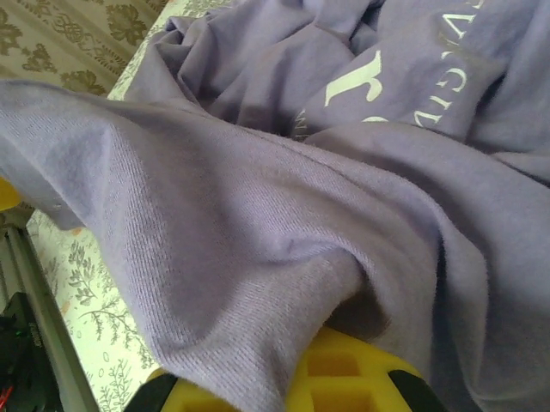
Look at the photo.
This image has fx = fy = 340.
Using depth, how far is the surface at <269, 277> from the surface at <303, 171>?

1.4 in

How far away does the surface at <467, 69> sit from the point where this was shot?

4.6 in

Estimate the camera's range to the surface at <303, 171>.

3.7 in

Which of the surface at <269, 277> and the surface at <522, 230> is at the greater distance from the camera?

the surface at <522, 230>

how far is it the surface at <355, 187> to the surface at <493, 178>

2.0 in

What's the camera's distance to the surface at <493, 178>?

4.2 in

Give me the depth of the surface at <425, 269>.

3.5 in

So how far away from us is the surface at <355, 187> in this picture?

3.7 in

